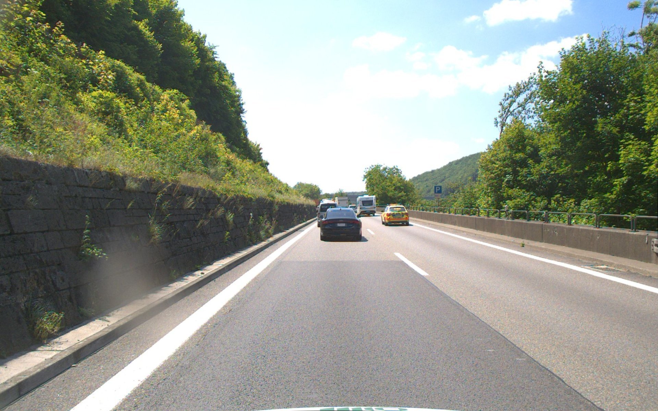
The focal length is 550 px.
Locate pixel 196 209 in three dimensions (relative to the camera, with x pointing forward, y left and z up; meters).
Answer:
(13.99, 3.48, -0.18)

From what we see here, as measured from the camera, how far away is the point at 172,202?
11.9 m

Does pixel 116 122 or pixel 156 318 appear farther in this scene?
pixel 116 122

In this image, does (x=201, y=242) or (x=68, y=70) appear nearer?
(x=201, y=242)

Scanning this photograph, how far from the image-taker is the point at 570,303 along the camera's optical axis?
884 cm

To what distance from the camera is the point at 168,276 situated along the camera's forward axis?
1015 centimetres

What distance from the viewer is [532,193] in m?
38.9

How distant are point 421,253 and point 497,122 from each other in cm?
3437

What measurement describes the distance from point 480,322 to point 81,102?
12968 mm

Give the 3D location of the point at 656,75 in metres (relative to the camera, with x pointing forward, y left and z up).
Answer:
(22.19, -12.91, 4.83)

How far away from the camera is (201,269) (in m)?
12.2

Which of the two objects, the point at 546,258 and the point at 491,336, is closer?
the point at 491,336

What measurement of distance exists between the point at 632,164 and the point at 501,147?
18.4m

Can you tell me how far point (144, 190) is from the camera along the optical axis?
34.1 feet

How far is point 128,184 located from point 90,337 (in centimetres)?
402

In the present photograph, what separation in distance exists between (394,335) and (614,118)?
66.6 feet

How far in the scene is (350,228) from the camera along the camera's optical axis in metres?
23.7

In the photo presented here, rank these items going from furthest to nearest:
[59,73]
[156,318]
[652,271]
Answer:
[59,73], [652,271], [156,318]

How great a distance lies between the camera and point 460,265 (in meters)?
14.5

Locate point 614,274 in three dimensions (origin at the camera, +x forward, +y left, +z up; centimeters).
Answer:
(1253, -634, -155)

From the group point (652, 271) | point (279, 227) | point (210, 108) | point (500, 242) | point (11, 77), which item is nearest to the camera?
point (11, 77)

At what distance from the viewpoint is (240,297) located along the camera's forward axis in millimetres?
9383

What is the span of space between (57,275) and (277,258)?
10.3 meters
